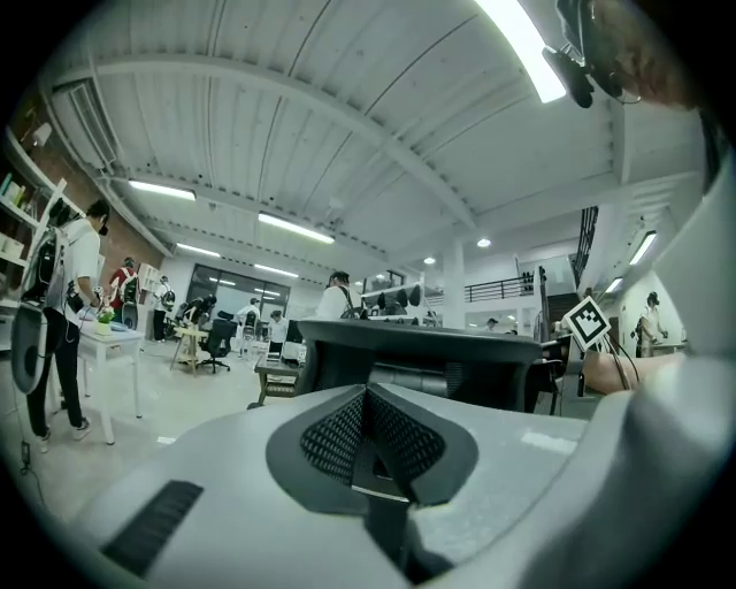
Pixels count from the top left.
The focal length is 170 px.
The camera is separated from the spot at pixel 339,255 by 4.16 m.
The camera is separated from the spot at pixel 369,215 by 2.59 m.
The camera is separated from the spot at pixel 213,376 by 2.23 m.
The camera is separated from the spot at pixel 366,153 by 1.53 m.
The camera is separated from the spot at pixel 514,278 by 6.06 m.
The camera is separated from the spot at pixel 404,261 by 3.41 m.
